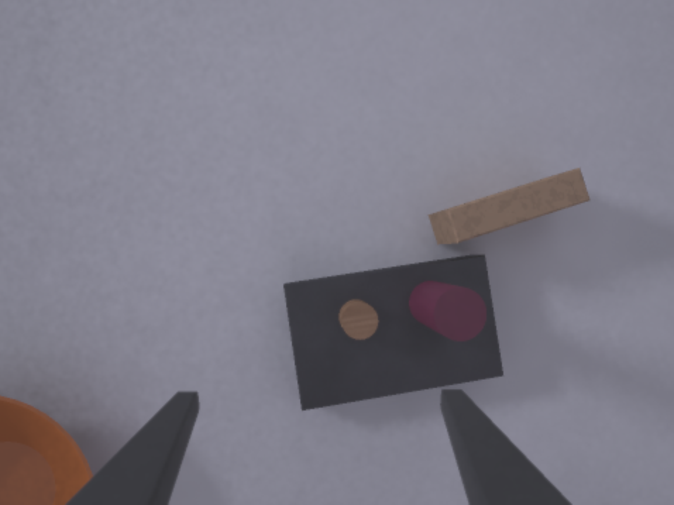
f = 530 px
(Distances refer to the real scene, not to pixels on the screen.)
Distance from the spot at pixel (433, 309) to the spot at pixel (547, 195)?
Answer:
0.07m.
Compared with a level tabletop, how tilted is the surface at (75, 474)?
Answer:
43 deg.
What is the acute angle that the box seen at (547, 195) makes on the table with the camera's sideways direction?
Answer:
18 deg.
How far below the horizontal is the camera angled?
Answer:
86 deg.
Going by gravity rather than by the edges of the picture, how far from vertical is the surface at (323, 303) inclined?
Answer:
90 deg.
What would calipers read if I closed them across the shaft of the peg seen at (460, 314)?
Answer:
0.02m.
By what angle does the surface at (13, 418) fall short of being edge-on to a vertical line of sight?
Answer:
48 deg.
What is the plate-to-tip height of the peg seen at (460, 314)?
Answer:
0.04m.
